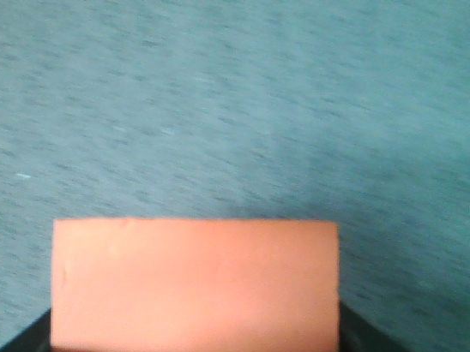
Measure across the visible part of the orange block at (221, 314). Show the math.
Physical size ≈ 5.6 cm
Edge pixels: (51, 314), (338, 314)
Apparent size = 338 − 51 = 287 px
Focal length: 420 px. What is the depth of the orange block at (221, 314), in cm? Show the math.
Distance from the camera = focal length × physical size ÷ apparent size = 420 × 5.6 ÷ 287 = 8.2 cm
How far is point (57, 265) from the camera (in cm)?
8.6
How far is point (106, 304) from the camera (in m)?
0.083
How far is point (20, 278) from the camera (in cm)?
23.5
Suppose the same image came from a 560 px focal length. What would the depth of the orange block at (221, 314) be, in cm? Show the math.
Distance from the camera = focal length × physical size ÷ apparent size = 560 × 5.6 ÷ 287 = 10.9 cm
